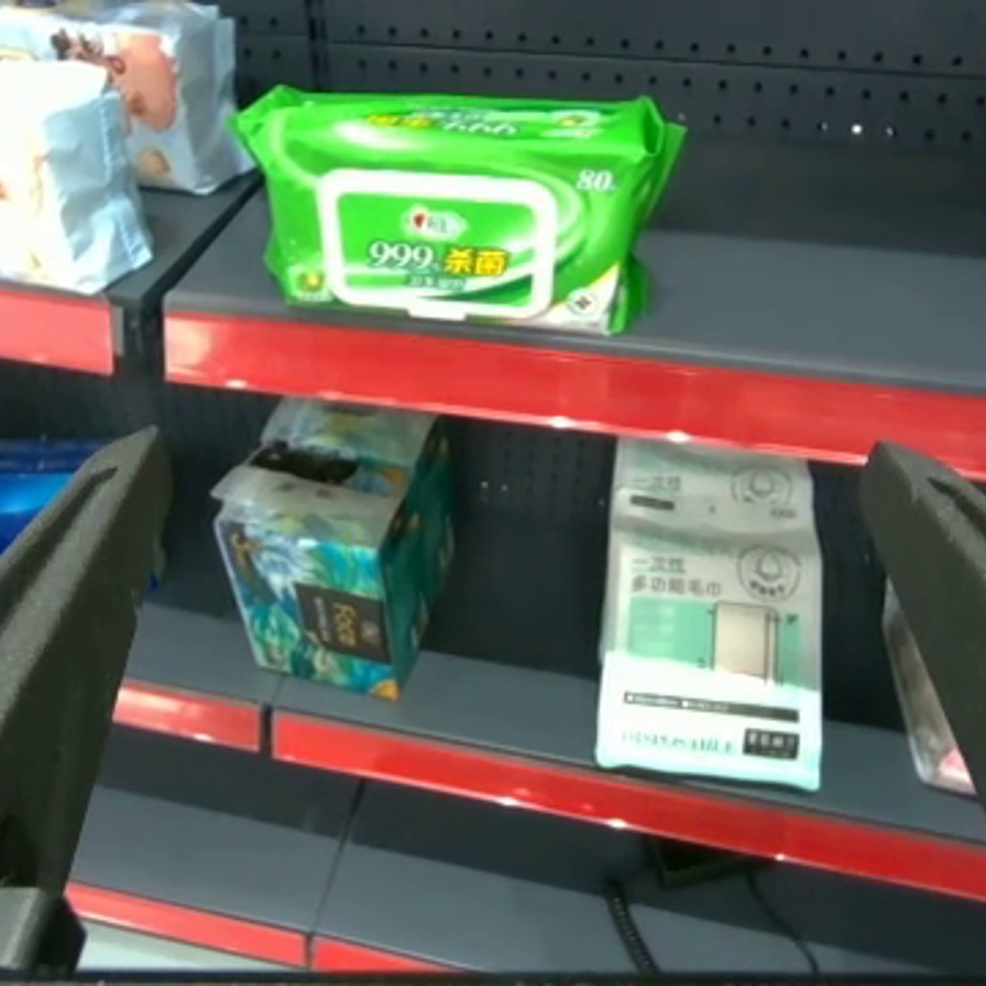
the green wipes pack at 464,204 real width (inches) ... 4.2
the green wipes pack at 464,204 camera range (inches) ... 16.4
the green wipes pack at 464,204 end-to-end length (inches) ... 7.0
